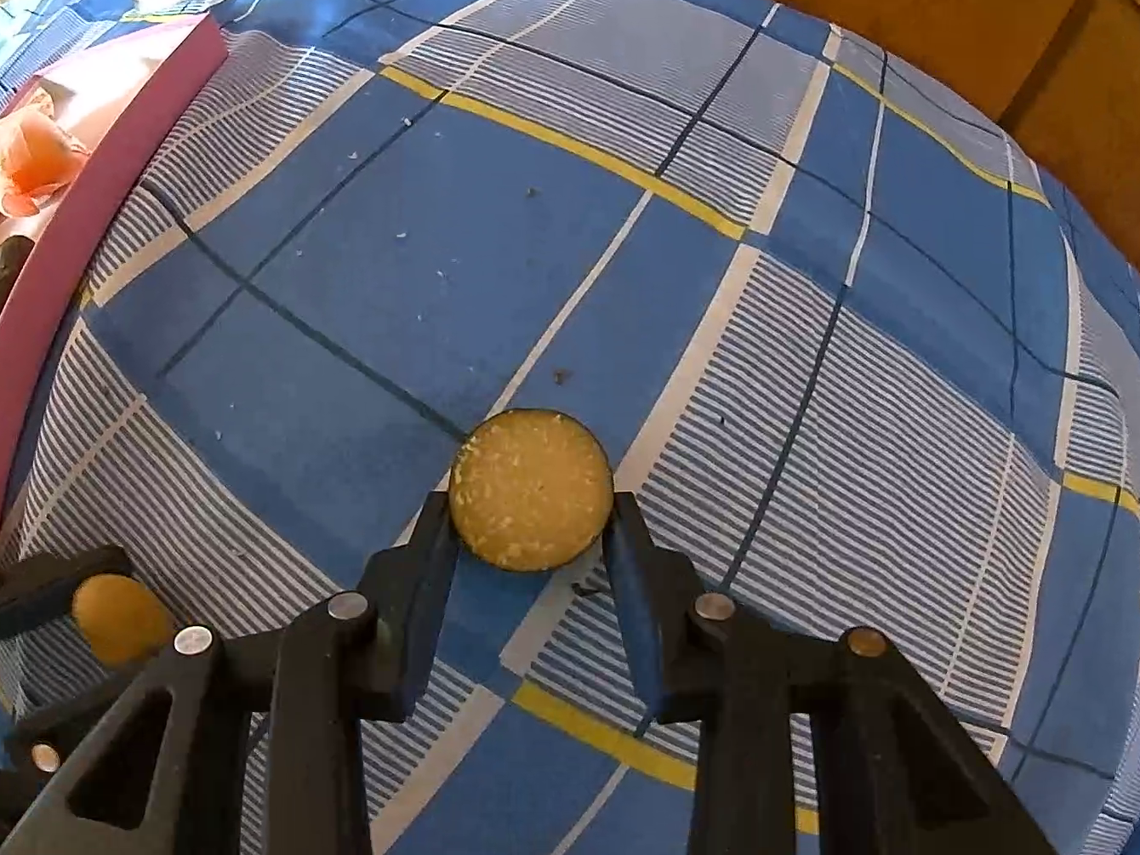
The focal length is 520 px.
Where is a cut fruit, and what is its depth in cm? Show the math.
Position in the image: (531, 487)
Edge pixels: (448, 490), (614, 490)
Size in pixels = 614 - 448 = 166 px
Physical size ~ 3.5 cm
Distance = focal length * physical size / size in pixels = 520 * 3.5 / 166 = 11.0 cm
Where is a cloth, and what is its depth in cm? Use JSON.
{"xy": [625, 282], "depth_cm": 15.7}
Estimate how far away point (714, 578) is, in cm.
12.1
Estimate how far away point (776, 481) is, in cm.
13.2
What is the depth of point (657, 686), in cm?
6.6
